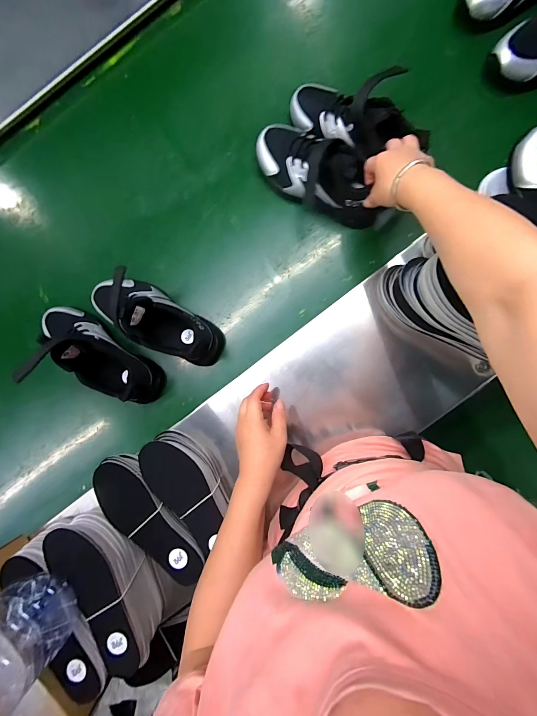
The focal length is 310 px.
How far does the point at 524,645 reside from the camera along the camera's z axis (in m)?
0.138

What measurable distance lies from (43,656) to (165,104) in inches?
31.50

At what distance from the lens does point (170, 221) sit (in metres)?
0.508

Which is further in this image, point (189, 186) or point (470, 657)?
point (189, 186)

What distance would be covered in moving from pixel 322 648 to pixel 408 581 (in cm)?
6.1

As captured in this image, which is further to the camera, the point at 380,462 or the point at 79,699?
the point at 79,699

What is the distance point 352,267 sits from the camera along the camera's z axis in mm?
508

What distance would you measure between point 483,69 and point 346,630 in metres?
0.779

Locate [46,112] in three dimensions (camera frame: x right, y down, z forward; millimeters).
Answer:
(-380, -420, 529)

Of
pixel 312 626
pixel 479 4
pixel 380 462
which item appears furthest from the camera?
pixel 479 4

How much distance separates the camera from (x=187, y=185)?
51.4 cm

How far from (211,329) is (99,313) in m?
0.182

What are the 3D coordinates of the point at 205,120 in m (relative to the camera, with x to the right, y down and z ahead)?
(-0.107, -0.405, 0.527)

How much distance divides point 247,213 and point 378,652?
1.745ft

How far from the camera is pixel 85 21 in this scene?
496mm

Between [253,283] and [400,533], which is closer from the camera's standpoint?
[400,533]

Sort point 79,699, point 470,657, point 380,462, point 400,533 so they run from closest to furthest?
point 470,657 → point 400,533 → point 380,462 → point 79,699

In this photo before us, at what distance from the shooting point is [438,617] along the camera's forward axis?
160 mm

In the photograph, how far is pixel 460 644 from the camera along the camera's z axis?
14.8 cm

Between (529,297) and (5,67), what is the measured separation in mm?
828

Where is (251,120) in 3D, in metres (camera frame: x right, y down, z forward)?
(-0.029, -0.392, 0.512)

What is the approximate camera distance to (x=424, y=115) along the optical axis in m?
0.571

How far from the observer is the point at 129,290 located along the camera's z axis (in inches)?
18.72
